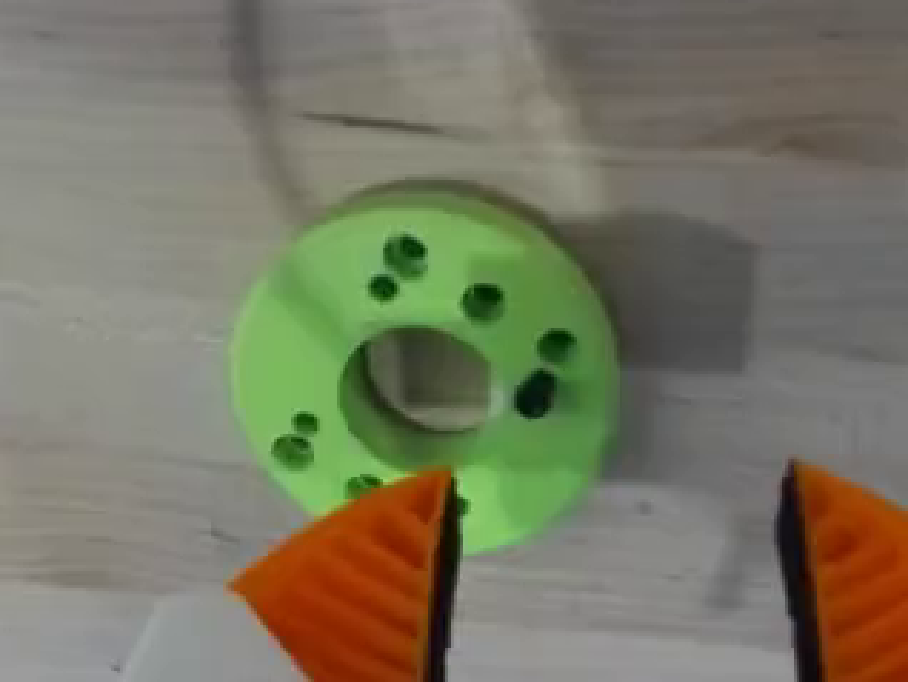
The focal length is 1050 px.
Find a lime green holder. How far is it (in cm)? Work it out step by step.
Position in the image: (421, 261)
Endpoints: (241, 316), (614, 410)
Size in pixels = sqrt((614 - 241)^2 + (410 - 316)^2) = 385 px
Real size: about 8.6 cm
Depth = focal length * real size / size in pixels = 1050 * 8.6 / 385 = 23.5 cm
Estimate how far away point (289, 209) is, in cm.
23.9
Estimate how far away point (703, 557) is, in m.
0.282
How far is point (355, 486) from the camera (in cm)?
25.4
